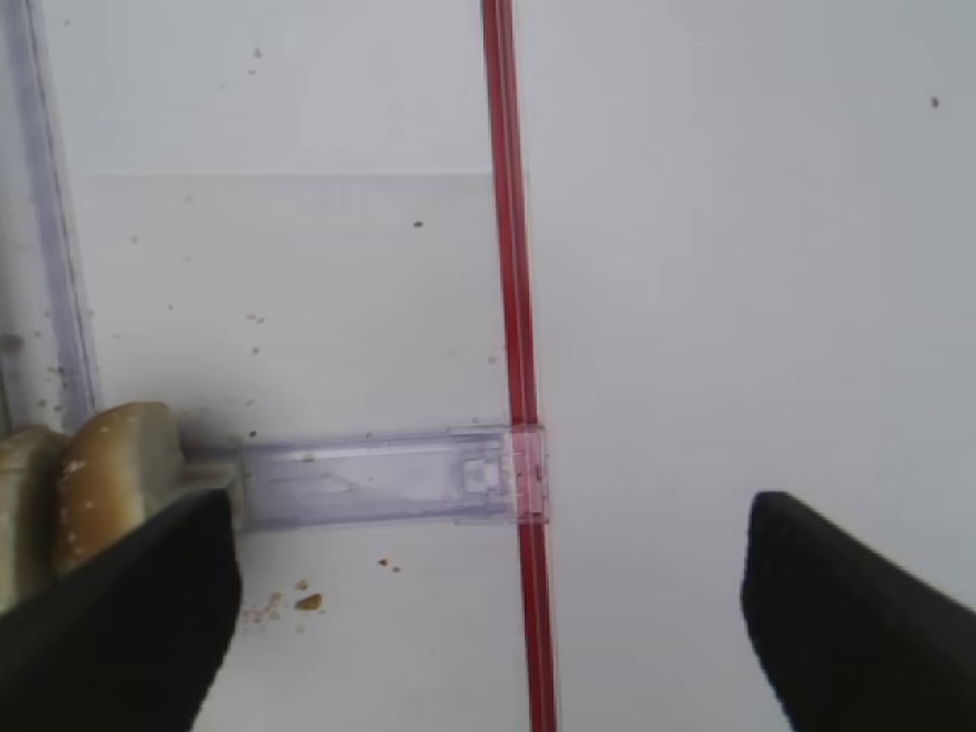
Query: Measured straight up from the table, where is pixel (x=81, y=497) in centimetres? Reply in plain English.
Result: Measured up from the table, pixel (x=81, y=497) is at 7.7 cm.
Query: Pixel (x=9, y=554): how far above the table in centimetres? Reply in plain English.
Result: Relative to the table, the height of pixel (x=9, y=554) is 9.6 cm.
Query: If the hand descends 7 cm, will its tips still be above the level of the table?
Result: Yes.
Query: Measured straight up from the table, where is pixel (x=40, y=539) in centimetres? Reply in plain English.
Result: Relative to the table, the height of pixel (x=40, y=539) is 8.1 cm.
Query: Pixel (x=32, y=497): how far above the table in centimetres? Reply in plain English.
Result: Measured up from the table, pixel (x=32, y=497) is at 7.7 cm.
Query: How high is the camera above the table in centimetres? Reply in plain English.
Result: The camera is 27.6 cm above the table.
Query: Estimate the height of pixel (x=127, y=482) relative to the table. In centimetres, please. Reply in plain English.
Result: Pixel (x=127, y=482) is 7.7 cm above the table.
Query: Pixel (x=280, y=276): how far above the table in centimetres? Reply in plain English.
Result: Measured up from the table, pixel (x=280, y=276) is at 0.0 cm.
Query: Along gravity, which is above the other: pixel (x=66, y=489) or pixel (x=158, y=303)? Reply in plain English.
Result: The one that's higher is pixel (x=66, y=489).
